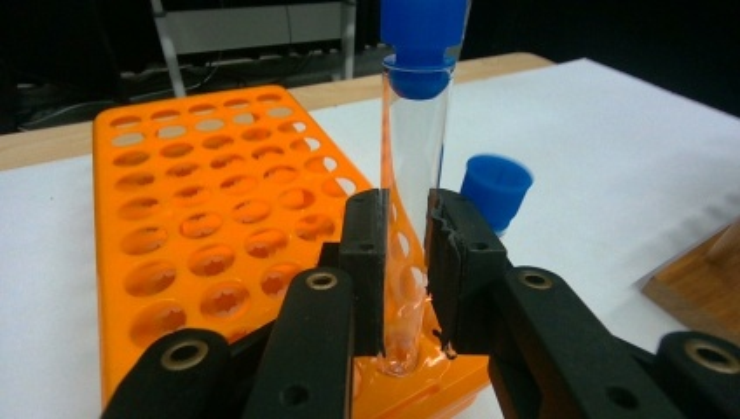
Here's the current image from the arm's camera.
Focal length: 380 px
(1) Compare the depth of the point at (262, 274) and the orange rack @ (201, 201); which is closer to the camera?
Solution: The point at (262, 274)
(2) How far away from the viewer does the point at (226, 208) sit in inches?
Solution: 7.0 inches
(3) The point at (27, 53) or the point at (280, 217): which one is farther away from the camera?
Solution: The point at (27, 53)
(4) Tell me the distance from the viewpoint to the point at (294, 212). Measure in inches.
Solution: 7.0 inches
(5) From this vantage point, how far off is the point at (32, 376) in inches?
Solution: 6.3 inches
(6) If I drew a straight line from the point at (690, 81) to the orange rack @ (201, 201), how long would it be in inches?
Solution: 40.3 inches
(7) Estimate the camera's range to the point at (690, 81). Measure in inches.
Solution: 31.6 inches
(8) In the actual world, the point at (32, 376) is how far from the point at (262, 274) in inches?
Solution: 4.4 inches
